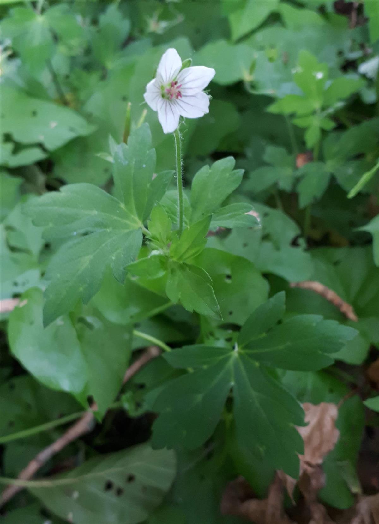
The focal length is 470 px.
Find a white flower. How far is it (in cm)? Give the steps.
Pixel: (178, 90)
Edge pixels: (167, 132), (177, 52)
Apparent span = sqrt((177 - 167)**2 + (132 - 52)**2) = 81 px
Physical span ~ 2.3 cm
Distance = focal length * physical span / apparent span = 470 * 2.3 / 81 = 13.3 cm
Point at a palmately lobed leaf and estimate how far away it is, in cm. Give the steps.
Pixel: (86, 249)
Edge pixels: (47, 324), (96, 187)
Apparent span = sqrt((96 - 47)**2 + (324 - 187)**2) = 145 px
Physical span ~ 4.5 cm
Distance = focal length * physical span / apparent span = 470 * 4.5 / 145 = 14.6 cm
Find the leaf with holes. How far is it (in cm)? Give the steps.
Pixel: (47, 345)
Edge pixels: (19, 305), (78, 392)
Apparent span = sqrt((78 - 19)**2 + (392 - 305)**2) = 105 px
Physical span ~ 4.0 cm
Distance = focal length * physical span / apparent span = 470 * 4.0 / 105 = 17.9 cm
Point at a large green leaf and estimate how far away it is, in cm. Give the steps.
Pixel: (246, 384)
Edge pixels: (153, 444), (339, 325)
Apparent span = sqrt((339 - 153)**2 + (444 - 325)**2) = 221 px
Physical span ~ 7.6 cm
Distance = focal length * physical span / apparent span = 470 * 7.6 / 221 = 16.2 cm
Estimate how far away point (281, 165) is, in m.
0.234
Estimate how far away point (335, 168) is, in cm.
22.1
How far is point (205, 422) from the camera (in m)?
0.166
